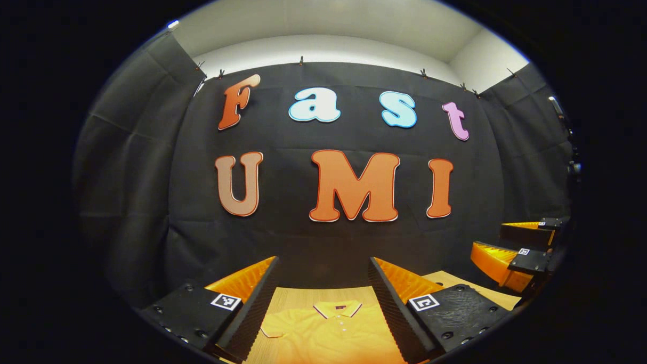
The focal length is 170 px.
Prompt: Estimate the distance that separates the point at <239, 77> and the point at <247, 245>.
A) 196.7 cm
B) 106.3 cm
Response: B) 106.3 cm

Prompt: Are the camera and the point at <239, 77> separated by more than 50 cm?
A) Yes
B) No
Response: A) Yes

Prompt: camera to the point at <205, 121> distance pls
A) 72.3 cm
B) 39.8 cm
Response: A) 72.3 cm

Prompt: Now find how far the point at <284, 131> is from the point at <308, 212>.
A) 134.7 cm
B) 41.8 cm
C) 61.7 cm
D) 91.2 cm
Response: B) 41.8 cm

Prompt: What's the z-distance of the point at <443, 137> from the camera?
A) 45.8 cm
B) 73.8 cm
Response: B) 73.8 cm

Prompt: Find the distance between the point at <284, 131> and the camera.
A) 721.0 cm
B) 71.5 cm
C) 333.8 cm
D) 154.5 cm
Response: B) 71.5 cm

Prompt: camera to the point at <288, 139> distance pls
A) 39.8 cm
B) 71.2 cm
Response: B) 71.2 cm

